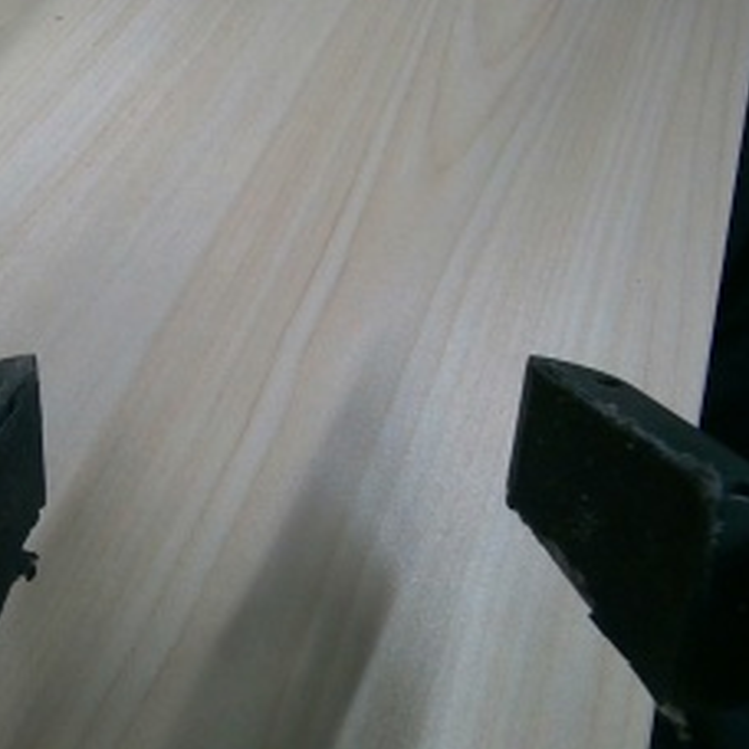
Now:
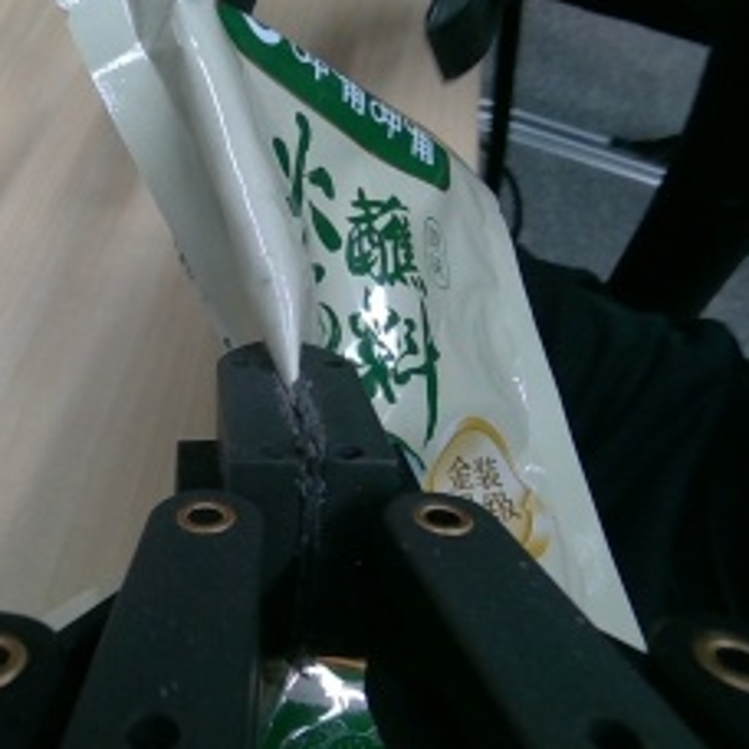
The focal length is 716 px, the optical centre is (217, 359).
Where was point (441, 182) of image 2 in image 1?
out of view
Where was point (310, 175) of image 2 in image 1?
out of view
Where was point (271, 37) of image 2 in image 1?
out of view
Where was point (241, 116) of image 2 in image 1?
out of view
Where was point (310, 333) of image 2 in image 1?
out of view
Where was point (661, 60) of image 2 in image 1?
out of view
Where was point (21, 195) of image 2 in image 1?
out of view
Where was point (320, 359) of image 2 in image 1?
out of view
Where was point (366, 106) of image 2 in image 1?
out of view
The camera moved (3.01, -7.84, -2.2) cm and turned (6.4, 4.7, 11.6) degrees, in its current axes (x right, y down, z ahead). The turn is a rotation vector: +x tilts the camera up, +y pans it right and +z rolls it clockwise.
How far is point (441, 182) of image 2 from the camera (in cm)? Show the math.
Match in image 1: out of view, so can't triangulate
Estimated depth ≈ 16.3 cm
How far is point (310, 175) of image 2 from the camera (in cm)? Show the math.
Match in image 1: out of view, so can't triangulate
Estimated depth ≈ 12.9 cm
